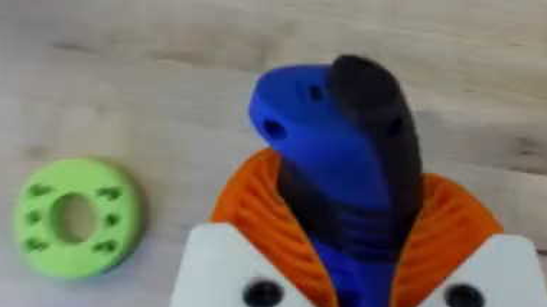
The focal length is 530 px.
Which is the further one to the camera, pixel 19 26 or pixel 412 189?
pixel 19 26

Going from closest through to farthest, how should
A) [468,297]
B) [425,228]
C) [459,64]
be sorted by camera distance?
1. [468,297]
2. [425,228]
3. [459,64]

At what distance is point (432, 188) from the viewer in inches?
6.62

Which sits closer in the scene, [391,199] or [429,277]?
[429,277]

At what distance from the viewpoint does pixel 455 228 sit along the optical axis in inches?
6.04

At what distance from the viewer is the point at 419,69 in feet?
1.31

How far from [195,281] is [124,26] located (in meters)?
0.34

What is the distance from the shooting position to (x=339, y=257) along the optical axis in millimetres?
175

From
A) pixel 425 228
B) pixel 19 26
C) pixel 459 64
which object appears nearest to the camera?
pixel 425 228

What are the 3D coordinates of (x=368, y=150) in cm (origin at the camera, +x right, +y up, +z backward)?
(3.0, 0.1, -16.2)

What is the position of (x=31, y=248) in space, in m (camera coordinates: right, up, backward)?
(-0.174, -0.070, -0.412)

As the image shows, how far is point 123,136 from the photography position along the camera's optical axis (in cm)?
43.0

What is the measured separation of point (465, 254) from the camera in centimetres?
14.4

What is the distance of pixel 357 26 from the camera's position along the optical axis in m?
0.41

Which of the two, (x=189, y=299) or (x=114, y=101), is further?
(x=114, y=101)

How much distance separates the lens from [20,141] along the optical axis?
0.44 meters

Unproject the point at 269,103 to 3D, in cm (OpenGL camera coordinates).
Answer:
(-0.1, 1.6, -16.9)

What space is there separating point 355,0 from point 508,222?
0.21 m

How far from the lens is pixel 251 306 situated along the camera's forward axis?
0.446 ft

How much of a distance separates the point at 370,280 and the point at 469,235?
0.04m

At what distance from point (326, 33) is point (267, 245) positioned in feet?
0.95

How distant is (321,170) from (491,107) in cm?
27.3

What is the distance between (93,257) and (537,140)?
1.122 feet
